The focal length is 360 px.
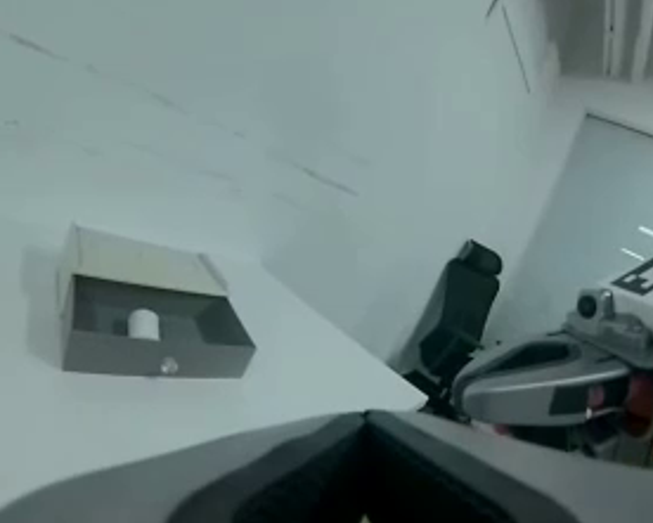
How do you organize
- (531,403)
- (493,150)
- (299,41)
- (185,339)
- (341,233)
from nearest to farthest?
(531,403) < (185,339) < (299,41) < (341,233) < (493,150)

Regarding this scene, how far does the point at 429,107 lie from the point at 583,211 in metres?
1.55

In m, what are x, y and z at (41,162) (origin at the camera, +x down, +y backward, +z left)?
(-0.168, -0.537, 0.506)

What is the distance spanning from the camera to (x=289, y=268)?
112.1cm

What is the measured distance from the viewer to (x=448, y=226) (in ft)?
5.90

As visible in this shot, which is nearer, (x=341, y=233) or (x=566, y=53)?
(x=341, y=233)

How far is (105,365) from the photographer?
1.188 feet

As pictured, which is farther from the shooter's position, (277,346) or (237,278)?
(237,278)

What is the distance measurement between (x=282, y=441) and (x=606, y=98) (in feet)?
9.59

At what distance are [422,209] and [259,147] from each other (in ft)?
2.97

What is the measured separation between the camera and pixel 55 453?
25.3 cm

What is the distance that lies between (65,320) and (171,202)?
43.5cm

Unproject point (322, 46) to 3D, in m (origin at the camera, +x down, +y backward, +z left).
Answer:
(-0.546, -0.820, 0.017)

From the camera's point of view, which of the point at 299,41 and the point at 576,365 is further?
the point at 299,41

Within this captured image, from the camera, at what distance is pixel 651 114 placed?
1721 mm

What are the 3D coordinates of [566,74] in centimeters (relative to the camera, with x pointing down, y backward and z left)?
(-137.5, -208.2, -174.0)

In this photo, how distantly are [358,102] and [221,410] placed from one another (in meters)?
0.90

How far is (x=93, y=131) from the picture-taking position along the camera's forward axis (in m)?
0.58

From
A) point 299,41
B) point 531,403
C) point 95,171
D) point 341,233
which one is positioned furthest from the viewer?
point 341,233

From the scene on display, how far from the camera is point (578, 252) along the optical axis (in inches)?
79.24

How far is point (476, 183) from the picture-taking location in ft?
5.92

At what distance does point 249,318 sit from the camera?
682 mm

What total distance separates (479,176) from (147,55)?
167.9cm
